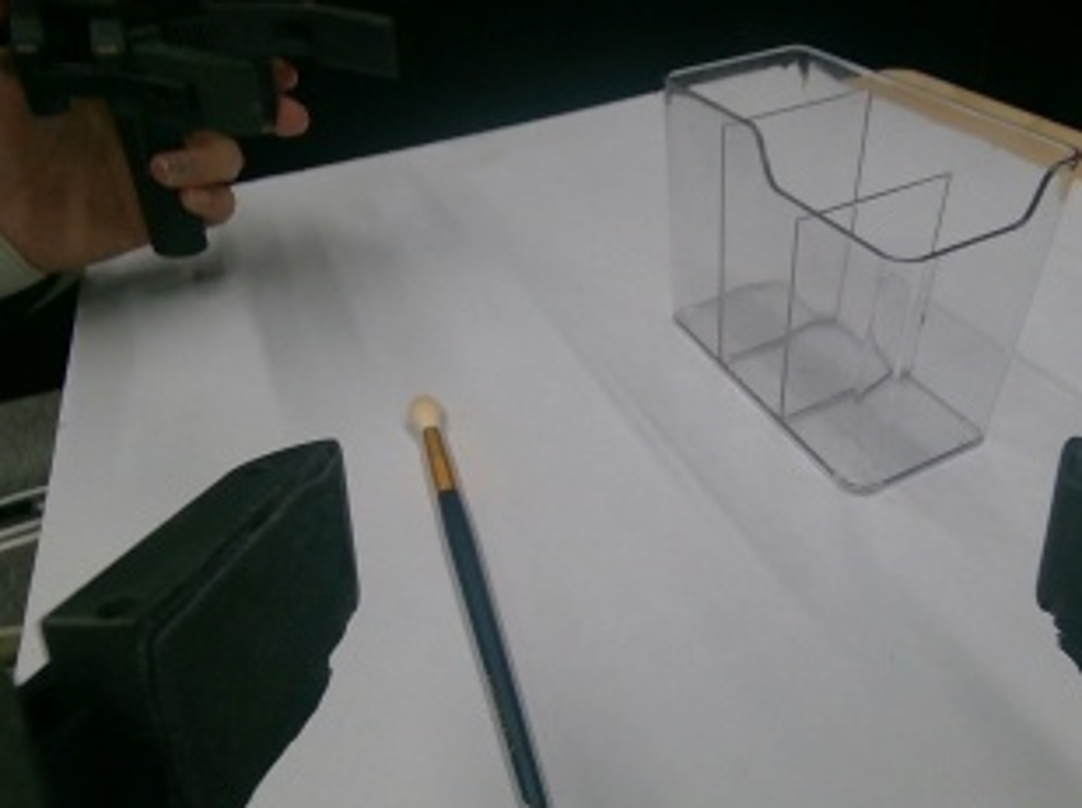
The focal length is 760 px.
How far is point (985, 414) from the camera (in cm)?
25.5
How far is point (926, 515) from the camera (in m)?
0.24
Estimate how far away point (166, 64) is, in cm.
24.9
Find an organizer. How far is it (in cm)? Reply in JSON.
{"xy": [866, 201], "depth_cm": 22.9}
